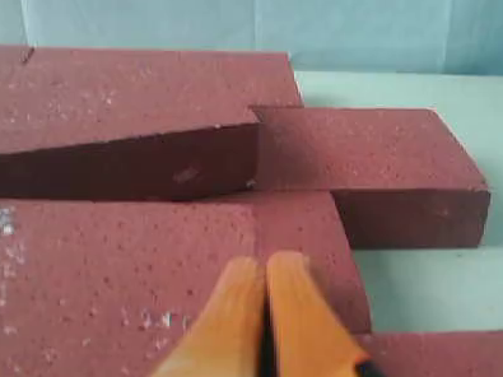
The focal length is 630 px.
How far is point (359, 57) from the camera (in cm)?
71.2
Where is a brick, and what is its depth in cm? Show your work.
Position in the image: (408, 189)
Opposite edges: (258, 176), (484, 180)
Size in the image = sqrt((484 - 258)^2 + (180 - 176)^2) = 226 px
Physical size ≈ 15.6 cm
Distance = focal length * physical size / size in the image = 630 * 15.6 / 226 = 43.5 cm
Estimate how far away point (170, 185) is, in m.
0.38
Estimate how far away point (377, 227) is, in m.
0.43
